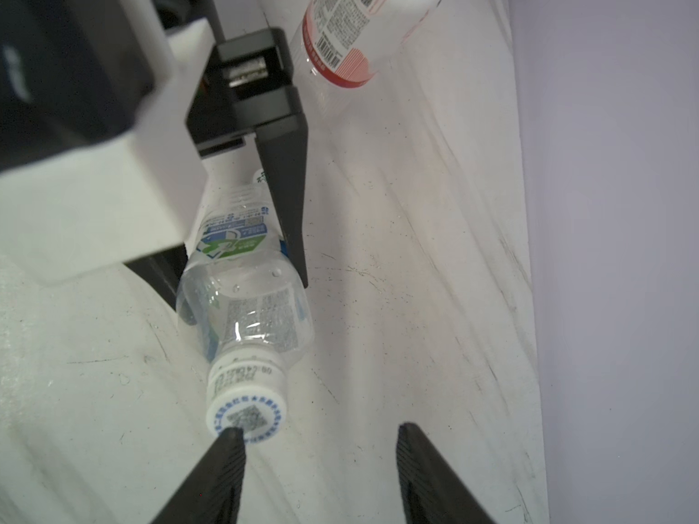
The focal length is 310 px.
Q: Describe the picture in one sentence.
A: A black and white robot gripper holds a clear plastic bottle with a white cap over a pale marbled surface, with another bottle with a red and white label near the top and the dark fingers of the camera's own gripper at the bottom edge.
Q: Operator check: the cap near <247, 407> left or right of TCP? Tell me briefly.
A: Pretty sure it's left.
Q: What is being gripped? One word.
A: Bottle
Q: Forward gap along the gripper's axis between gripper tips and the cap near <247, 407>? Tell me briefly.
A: Estimated 1.5 cm.
